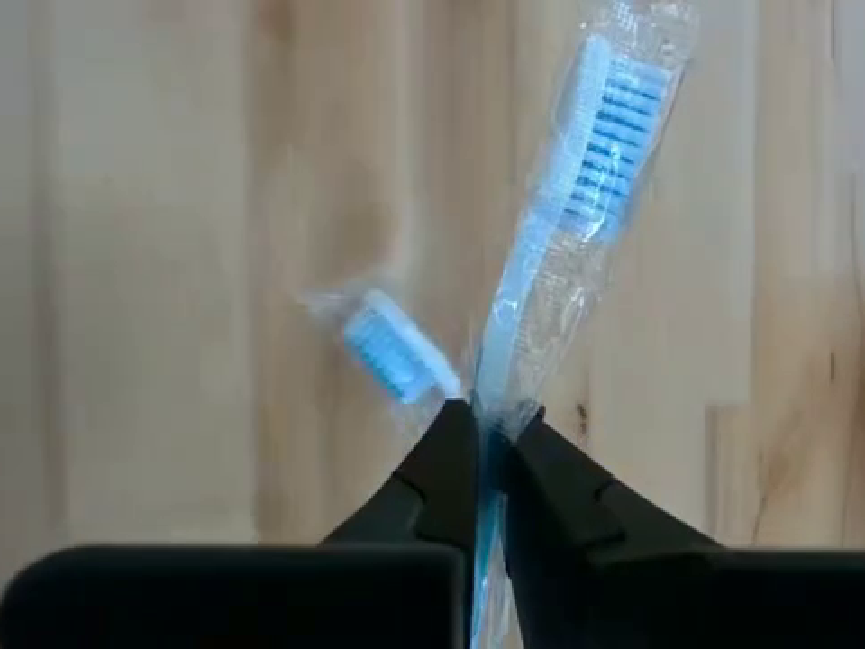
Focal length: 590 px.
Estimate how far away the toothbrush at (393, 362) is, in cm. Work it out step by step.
Actual span ≈ 1.9 cm
Opposite edges: (375, 379), (424, 334)
Span in the image = √((424 - 375)² + (379 - 334)²) = 67 px
Depth = focal length · actual span / span in the image = 590 · 1.9 / 67 = 16.7 cm
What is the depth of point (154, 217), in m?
0.142
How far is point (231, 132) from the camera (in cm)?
14.8
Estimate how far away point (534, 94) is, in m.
0.178
